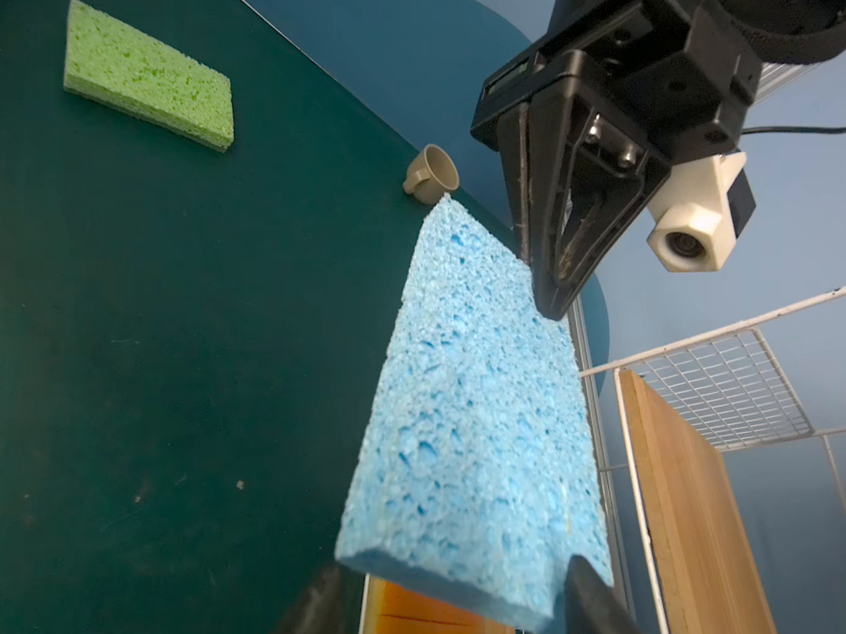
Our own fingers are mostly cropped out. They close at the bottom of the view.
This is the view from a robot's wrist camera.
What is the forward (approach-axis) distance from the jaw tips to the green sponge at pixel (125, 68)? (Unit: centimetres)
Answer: ~33 centimetres
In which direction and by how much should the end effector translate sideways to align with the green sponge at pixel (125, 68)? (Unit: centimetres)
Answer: left 25 centimetres
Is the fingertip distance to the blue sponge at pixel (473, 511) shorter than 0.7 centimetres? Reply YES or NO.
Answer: NO
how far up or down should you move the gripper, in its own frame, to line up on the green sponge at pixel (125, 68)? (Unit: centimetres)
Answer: up 12 centimetres
